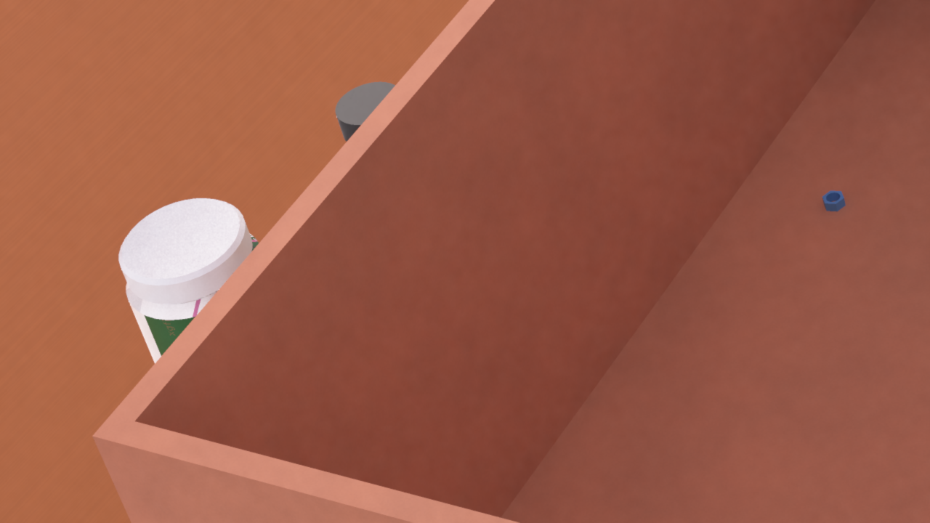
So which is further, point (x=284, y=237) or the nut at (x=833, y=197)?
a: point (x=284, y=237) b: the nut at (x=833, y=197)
b: the nut at (x=833, y=197)

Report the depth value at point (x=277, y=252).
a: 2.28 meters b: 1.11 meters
b: 1.11 meters

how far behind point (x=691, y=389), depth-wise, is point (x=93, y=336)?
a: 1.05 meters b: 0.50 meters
b: 0.50 meters

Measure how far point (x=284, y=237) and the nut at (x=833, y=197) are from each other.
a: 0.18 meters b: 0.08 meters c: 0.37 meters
c: 0.37 meters

